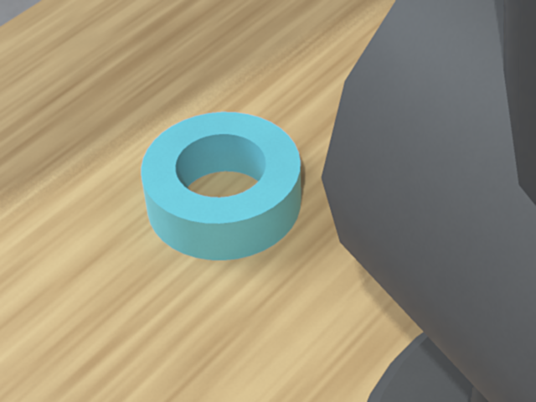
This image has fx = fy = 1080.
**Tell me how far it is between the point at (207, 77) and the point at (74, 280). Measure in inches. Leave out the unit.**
4.5

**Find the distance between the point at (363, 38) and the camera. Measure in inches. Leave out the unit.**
18.1

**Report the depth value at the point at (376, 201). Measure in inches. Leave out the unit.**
8.2

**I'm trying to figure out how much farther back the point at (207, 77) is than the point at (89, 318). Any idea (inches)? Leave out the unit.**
3.3

